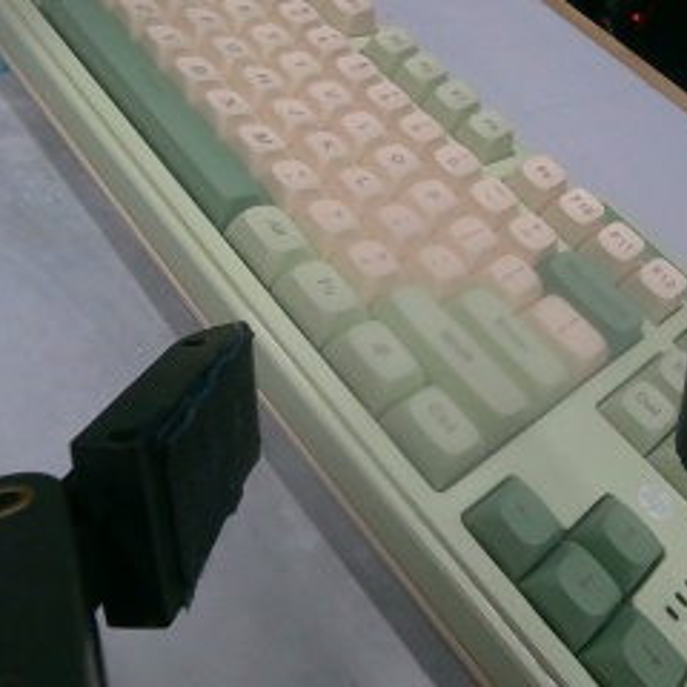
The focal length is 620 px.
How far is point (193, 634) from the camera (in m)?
0.129
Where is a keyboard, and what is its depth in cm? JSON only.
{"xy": [473, 313], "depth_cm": 17.5}
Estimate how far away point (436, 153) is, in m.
0.214
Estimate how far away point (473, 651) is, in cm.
13.6
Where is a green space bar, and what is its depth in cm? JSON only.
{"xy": [204, 164], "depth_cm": 17.9}
